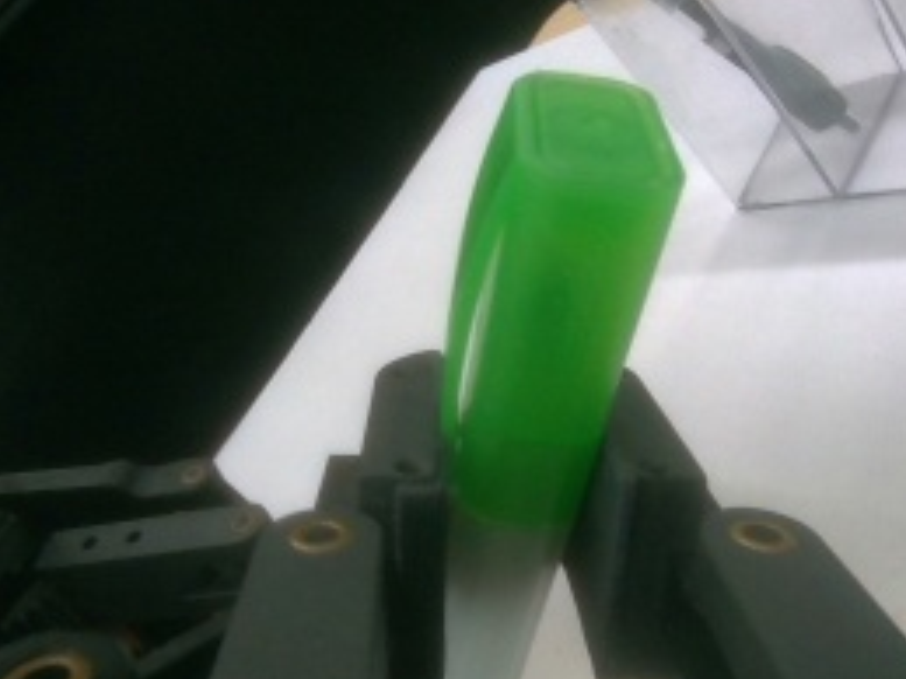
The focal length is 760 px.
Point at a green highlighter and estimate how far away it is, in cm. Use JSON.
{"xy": [578, 183], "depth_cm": 6.7}
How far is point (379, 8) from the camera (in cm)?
125.8
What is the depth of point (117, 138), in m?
1.10
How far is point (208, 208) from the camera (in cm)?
116.8
